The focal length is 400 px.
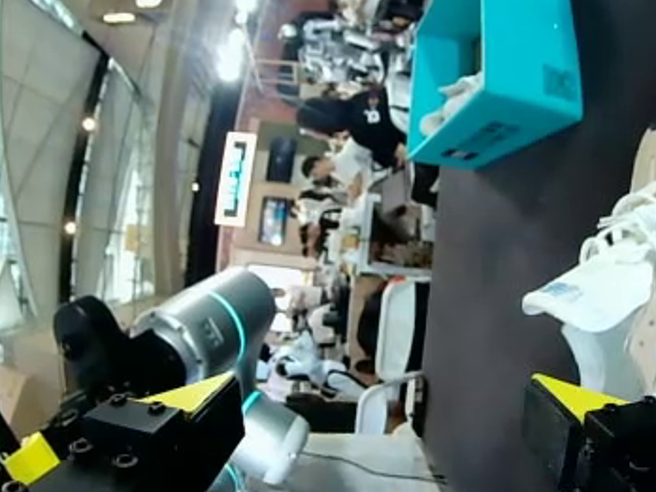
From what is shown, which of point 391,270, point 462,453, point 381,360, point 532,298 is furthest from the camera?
point 391,270

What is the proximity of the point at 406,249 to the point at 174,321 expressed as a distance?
118.79 inches

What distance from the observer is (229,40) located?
19.309 ft

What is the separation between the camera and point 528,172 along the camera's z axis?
0.524 m

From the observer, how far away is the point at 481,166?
0.702 metres

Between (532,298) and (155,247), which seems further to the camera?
(155,247)

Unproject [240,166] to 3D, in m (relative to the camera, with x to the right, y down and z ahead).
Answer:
(-1.500, -1.318, 6.513)

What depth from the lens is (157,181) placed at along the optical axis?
6.427 m

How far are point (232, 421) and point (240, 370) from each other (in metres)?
0.338

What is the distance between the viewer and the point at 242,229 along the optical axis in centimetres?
649.1

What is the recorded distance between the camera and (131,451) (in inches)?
2.68

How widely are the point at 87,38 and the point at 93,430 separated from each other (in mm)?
6709

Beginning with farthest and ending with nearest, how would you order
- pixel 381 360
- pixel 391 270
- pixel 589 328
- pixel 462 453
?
pixel 391 270, pixel 381 360, pixel 462 453, pixel 589 328

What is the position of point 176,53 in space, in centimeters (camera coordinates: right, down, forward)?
(-265.5, -316.7, 579.0)

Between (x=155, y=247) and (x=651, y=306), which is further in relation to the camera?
(x=155, y=247)

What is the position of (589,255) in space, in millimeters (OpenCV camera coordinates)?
(186, 8, 241)

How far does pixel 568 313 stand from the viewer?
0.184 meters

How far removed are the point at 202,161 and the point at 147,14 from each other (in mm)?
2815

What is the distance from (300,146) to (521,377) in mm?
6120

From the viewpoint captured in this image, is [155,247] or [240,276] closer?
[240,276]

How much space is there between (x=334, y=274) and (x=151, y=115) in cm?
489.1

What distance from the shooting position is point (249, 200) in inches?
254.49

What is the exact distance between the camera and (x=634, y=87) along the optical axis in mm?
293
